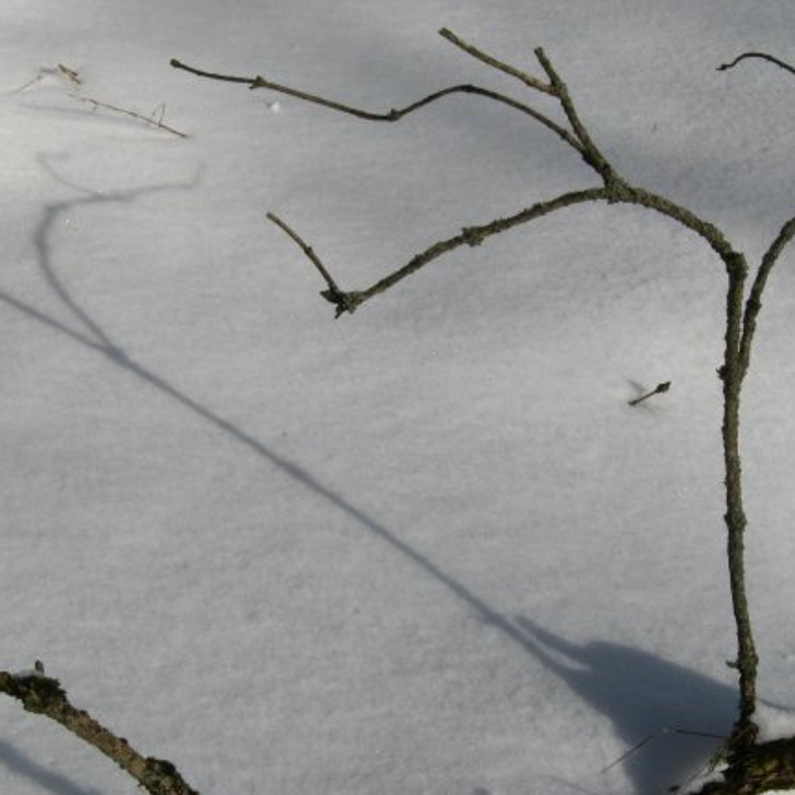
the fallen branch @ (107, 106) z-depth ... 173.3 cm
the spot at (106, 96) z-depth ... 175.7 cm
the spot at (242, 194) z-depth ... 164.5 cm
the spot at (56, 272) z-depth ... 151.1 cm
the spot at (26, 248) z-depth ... 153.3 cm
